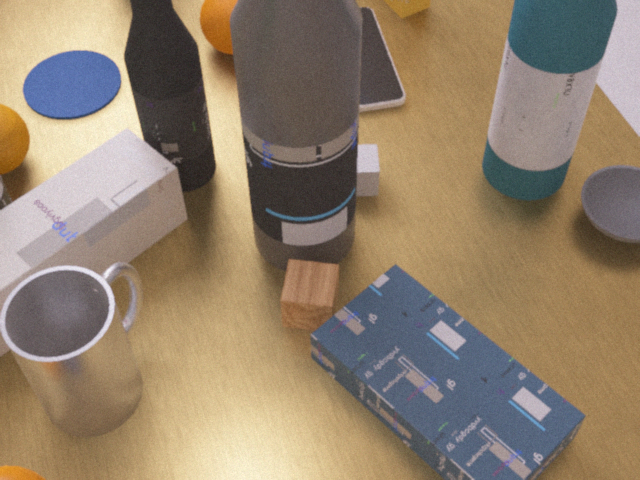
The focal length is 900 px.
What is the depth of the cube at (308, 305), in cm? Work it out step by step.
True span ≈ 5.4 cm
Edge pixels: (306, 329), (313, 262)
Apparent span = √((313 − 306)² + (329 − 262)²) = 67 px
Distance from the camera = focal length × true span ÷ apparent span = 900 × 5.4 ÷ 67 = 72.5 cm
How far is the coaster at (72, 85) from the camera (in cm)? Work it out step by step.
True span ≈ 9.7 cm
Edge pixels: (23, 85), (120, 85)
Apparent span = 120 − 23 = 97 px
Distance from the camera = focal length × true span ÷ apparent span = 900 × 9.7 ÷ 97 = 90.0 cm
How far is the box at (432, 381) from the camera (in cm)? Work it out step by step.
True span ≈ 18.6 cm
Edge pixels: (342, 309), (543, 470)
Apparent span = √((543 − 342)² + (470 − 309)²) = 258 px
Distance from the camera = focal length × true span ÷ apparent span = 900 × 18.6 ÷ 258 = 64.9 cm
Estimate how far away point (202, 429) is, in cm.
67.0
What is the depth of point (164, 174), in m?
0.73
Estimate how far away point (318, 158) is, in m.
0.64
